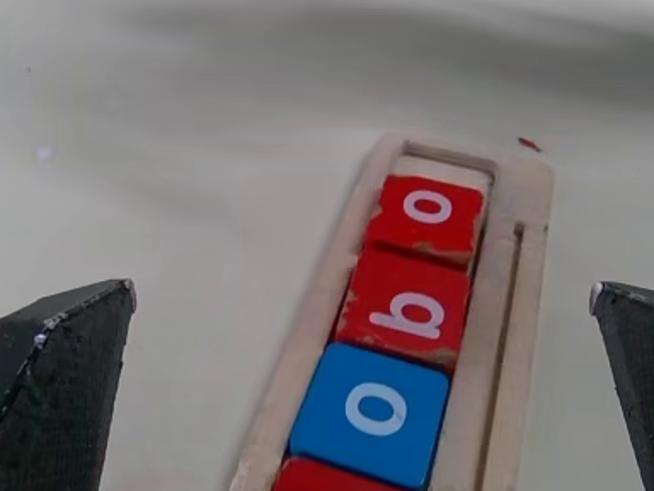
the blue block seen at 368,420 aperture needed (mm) = 31
